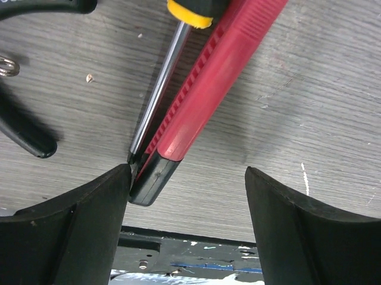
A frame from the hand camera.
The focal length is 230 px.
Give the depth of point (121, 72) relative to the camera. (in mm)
111 millimeters.
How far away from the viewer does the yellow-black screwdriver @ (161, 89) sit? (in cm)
11.3 centimeters.
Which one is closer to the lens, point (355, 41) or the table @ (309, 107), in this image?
Point (355, 41).
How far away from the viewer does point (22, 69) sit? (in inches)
4.3 inches.
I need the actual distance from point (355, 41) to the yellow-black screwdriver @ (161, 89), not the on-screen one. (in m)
0.089 meters.
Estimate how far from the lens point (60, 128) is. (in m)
0.135 meters.
